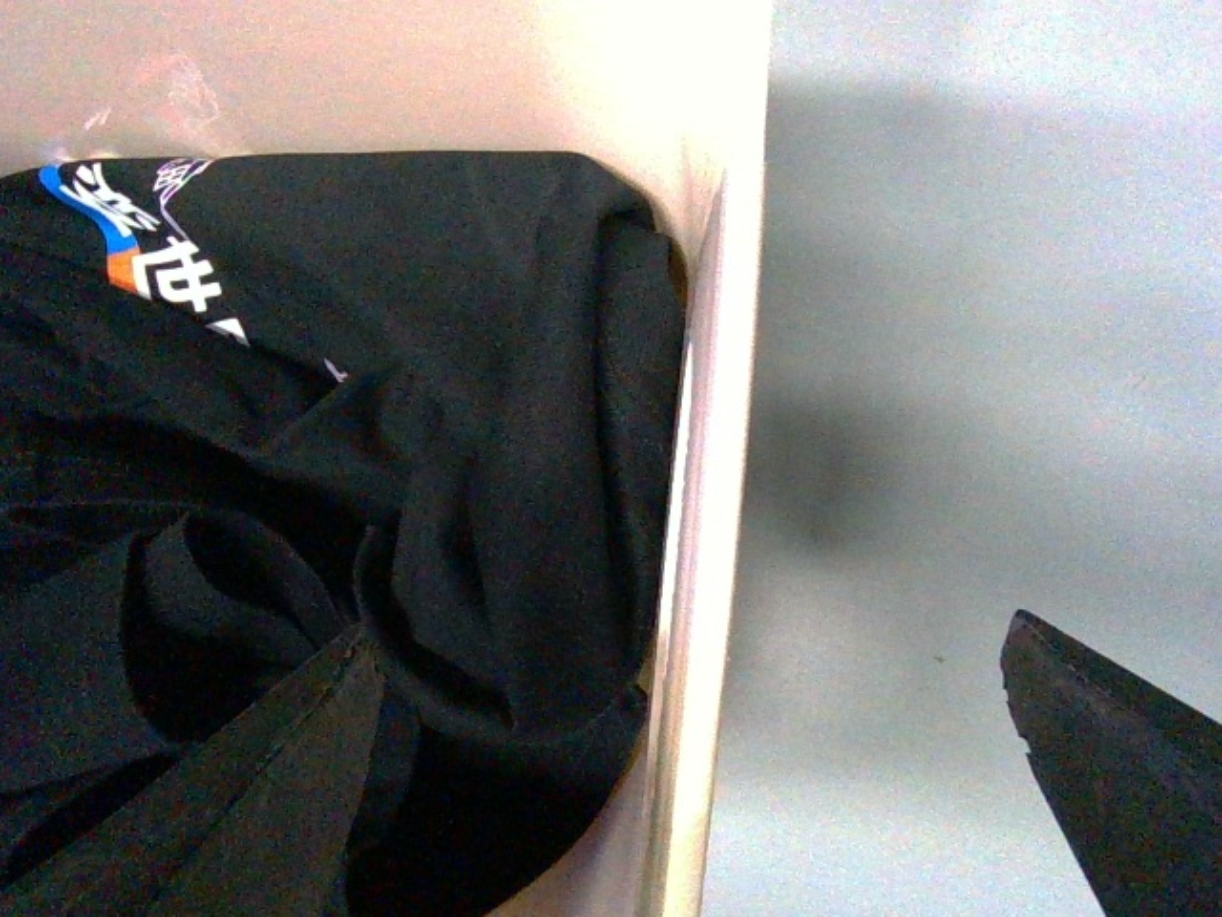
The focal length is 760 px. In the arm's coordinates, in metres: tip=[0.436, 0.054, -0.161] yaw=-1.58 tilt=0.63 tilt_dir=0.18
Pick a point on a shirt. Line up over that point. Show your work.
Shirt: at (384, 442)
Going straight down, the gripper lands at: (697, 576)
Offset right in the picture ≈ -0.098 m
Offset up in the picture ≈ 0.043 m
Picture right, in the arm's axes = (cos(yaw), sin(yaw)) = (cos(-1.58), sin(-1.58)) = (-0.009, -1.000)
Picture up, in the arm's axes = (-sin(yaw), cos(yaw)) = (1.000, -0.009)
Move = offset right * picture right + offset up * picture up = -0.098 * (-0.009, -1.000) + 0.043 * (1.000, -0.009) = (0.044, 0.098) m
New position = tip + move = (0.436, 0.054) + (0.044, 0.098) = (0.480, 0.152) m
Distance to move = sqrt(0.044^2 + 0.098^2) = 0.107 m
Lined up already (within 0.02 m)? 0.107 >= 0.02, so no
